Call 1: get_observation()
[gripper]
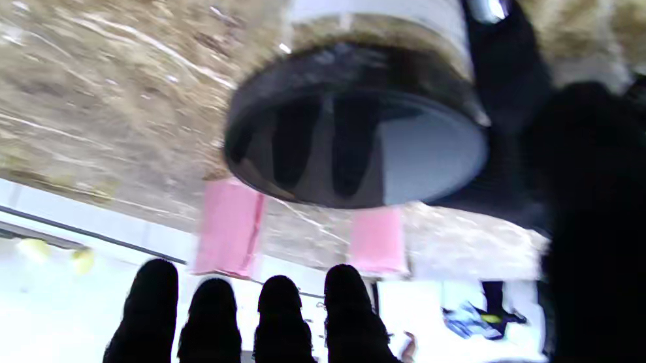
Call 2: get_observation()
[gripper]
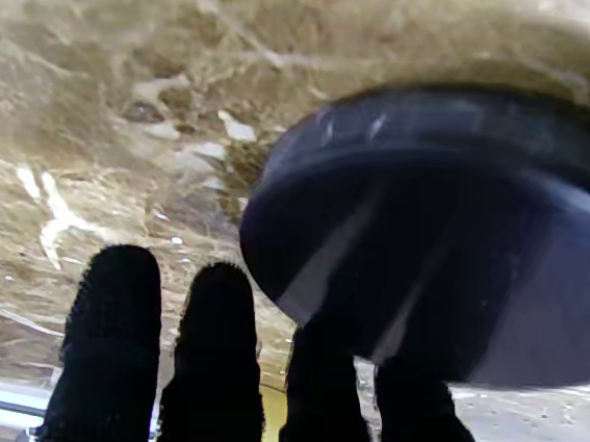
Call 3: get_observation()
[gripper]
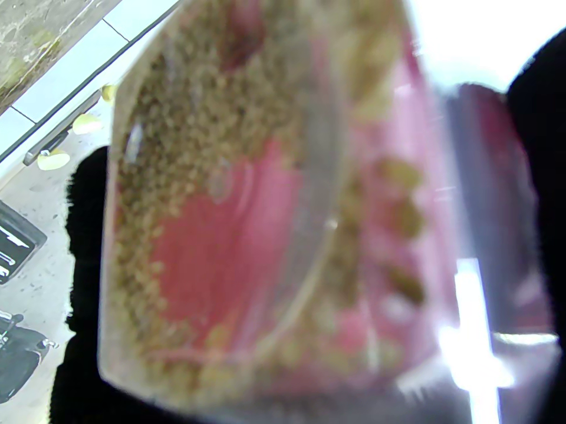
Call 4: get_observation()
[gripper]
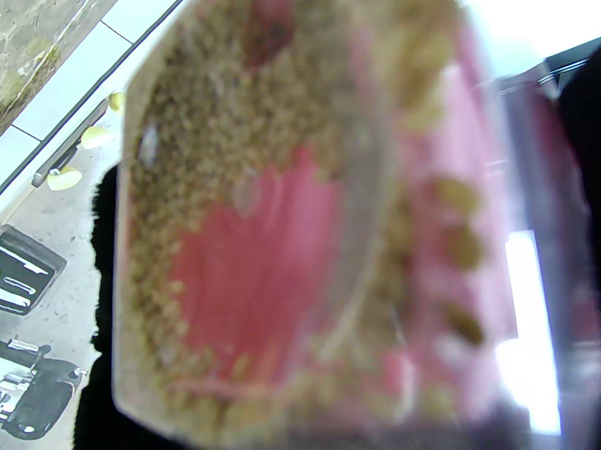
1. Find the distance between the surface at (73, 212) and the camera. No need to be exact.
56cm
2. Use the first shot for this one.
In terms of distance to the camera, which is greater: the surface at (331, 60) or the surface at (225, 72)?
the surface at (225, 72)
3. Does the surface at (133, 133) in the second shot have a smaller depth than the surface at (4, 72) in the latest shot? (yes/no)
yes
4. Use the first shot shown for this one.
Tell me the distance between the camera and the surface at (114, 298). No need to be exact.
59cm
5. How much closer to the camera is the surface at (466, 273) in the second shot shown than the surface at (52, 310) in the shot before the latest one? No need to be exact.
42cm
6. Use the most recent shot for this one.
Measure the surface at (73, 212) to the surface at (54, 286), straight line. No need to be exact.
12cm
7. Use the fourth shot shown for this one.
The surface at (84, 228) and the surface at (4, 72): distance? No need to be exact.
27cm
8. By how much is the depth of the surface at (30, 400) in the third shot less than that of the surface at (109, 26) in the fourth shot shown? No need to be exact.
11cm
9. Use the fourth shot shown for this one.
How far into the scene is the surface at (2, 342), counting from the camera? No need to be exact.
51cm
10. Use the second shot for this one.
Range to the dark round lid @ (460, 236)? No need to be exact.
10cm
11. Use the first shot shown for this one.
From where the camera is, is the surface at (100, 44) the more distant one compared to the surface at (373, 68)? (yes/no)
yes
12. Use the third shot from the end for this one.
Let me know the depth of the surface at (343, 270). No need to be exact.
12cm
